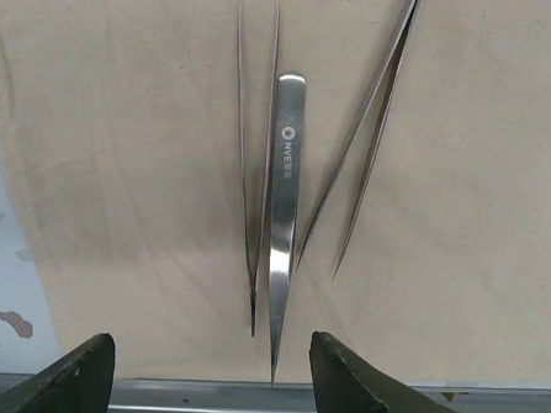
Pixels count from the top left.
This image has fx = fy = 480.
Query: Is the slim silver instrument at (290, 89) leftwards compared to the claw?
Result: No
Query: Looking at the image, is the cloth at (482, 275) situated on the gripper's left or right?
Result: Right
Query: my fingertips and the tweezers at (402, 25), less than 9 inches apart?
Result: Yes
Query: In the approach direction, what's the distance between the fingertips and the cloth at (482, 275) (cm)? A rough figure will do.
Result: Roughly 5 centimetres
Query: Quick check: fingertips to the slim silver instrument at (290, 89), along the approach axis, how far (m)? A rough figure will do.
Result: Roughly 0.08 metres
